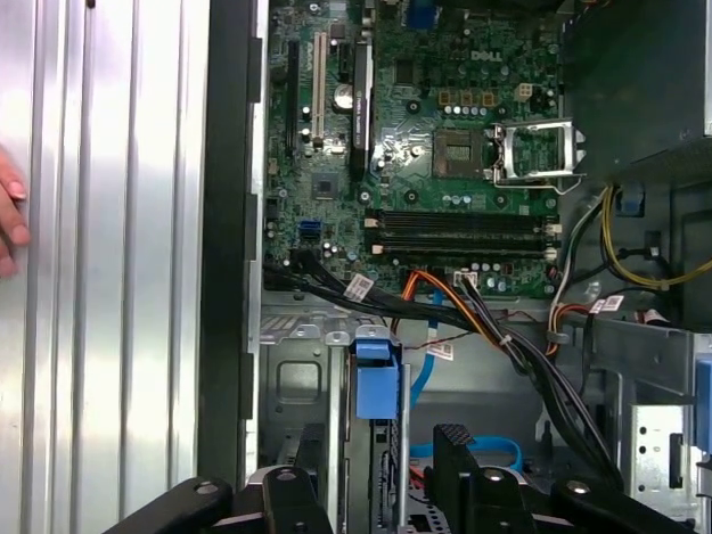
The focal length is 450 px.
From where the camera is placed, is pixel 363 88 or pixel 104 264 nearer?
pixel 363 88

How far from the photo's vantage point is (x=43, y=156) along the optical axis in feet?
1.237

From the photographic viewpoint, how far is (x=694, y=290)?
36.2 centimetres

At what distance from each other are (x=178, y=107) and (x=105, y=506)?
0.345 meters

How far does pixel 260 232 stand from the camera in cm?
21.8

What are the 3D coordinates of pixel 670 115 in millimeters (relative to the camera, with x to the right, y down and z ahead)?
(186, -90, 266)

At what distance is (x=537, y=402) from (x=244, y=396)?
0.933ft

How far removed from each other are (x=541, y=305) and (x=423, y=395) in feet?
0.419

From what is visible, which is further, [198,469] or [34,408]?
[34,408]

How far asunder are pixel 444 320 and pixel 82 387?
1.004 ft

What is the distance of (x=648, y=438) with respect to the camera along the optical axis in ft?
0.761

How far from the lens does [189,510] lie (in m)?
0.094

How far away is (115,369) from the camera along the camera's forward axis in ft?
1.239

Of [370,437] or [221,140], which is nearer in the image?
[221,140]

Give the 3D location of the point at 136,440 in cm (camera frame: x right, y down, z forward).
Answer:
(-18.7, 14.7, 37.8)

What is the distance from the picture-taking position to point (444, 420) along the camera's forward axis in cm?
39.3

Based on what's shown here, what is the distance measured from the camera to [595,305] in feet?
1.051

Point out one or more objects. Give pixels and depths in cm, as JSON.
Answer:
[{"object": "disk", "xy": [376, 385], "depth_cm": 23.0}]
